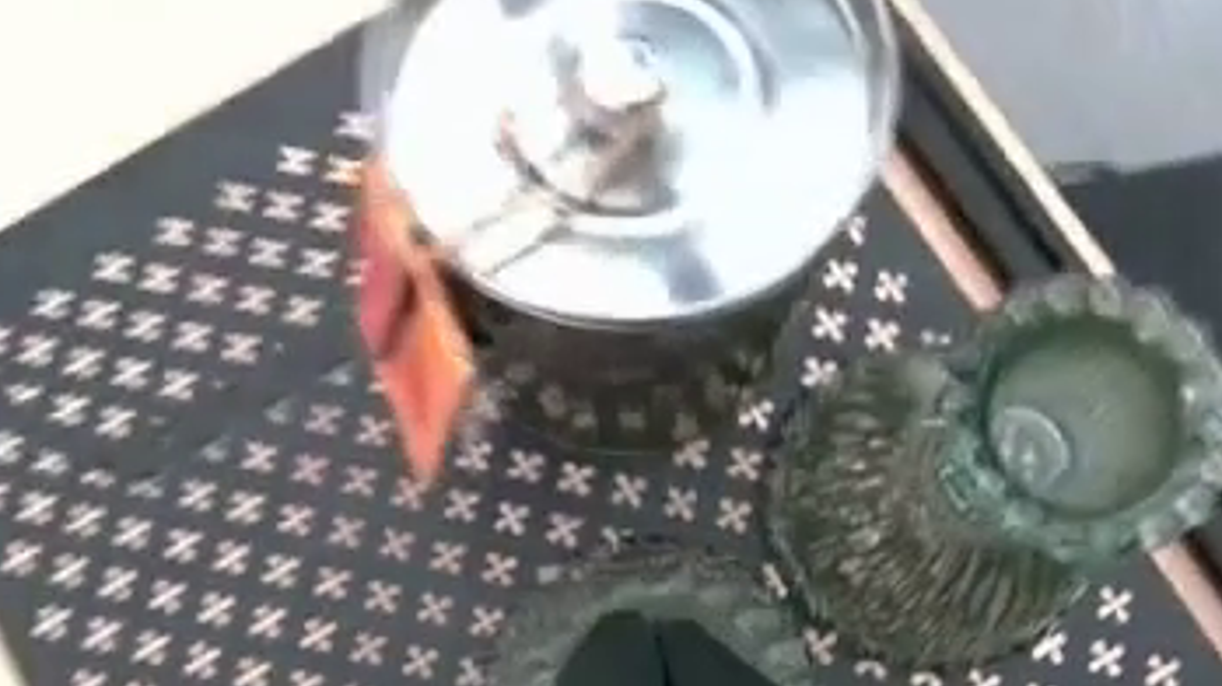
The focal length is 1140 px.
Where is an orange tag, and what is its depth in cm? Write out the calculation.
Position in the image: (404, 309)
Edge pixels: (360, 187), (450, 438)
Apparent size = sqrt((450 - 360)^2 + (438 - 187)^2) = 267 px
Real size ≈ 3.9 cm
Distance = focal length * real size / apparent size = 1140 * 3.9 / 267 = 16.7 cm
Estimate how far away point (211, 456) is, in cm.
25.0
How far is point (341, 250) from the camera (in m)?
0.256
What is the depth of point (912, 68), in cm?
38.5
